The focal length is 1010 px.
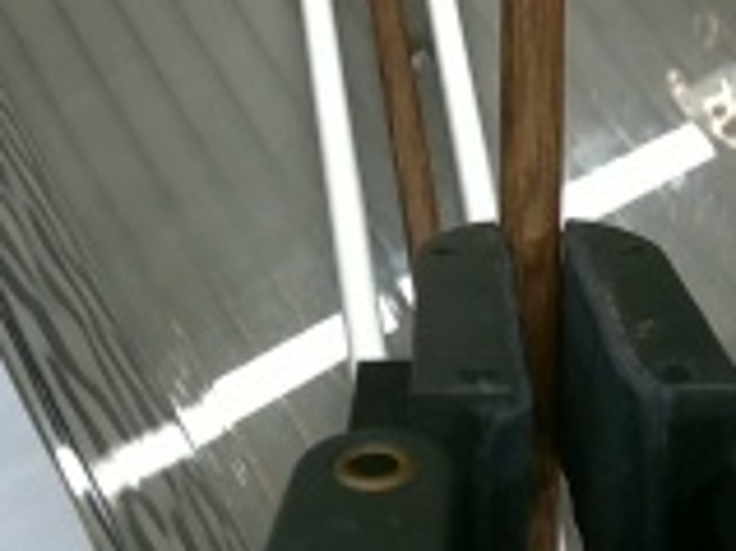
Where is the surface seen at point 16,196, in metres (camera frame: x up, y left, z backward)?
(0.012, 0.053, -0.157)

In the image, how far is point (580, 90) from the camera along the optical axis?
197mm

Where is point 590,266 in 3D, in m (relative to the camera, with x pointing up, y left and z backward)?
(0.001, -0.021, -0.091)

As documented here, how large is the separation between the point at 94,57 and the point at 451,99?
0.072 meters

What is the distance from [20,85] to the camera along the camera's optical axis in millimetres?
205

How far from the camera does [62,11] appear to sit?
0.209 meters

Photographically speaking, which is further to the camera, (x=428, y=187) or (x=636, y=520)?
(x=428, y=187)

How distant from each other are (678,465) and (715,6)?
154mm

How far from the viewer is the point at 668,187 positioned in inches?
7.54

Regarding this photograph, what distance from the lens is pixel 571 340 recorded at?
0.093m

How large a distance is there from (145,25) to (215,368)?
0.073m

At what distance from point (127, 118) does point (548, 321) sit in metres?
0.128

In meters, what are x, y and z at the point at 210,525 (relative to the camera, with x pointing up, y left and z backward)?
(-0.043, 0.027, -0.179)

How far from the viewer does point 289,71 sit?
20.2cm

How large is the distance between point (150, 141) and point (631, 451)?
0.477ft

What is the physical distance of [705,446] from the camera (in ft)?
0.236

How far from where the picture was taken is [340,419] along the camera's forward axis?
7.19 inches

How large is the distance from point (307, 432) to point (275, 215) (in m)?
0.042

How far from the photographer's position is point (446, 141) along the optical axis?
0.195 meters
